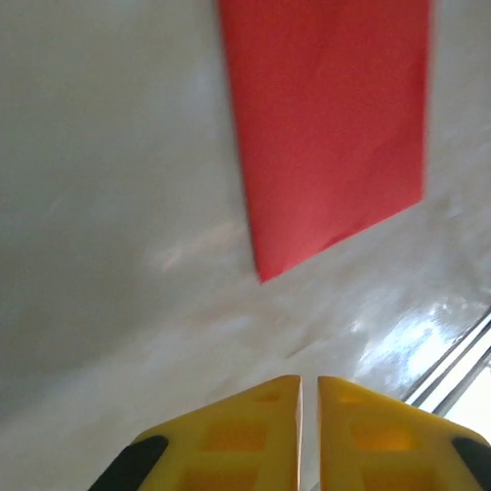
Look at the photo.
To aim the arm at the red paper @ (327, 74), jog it 5 millimetres to the right and 66 millimetres up.
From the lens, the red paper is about 127 millimetres away.
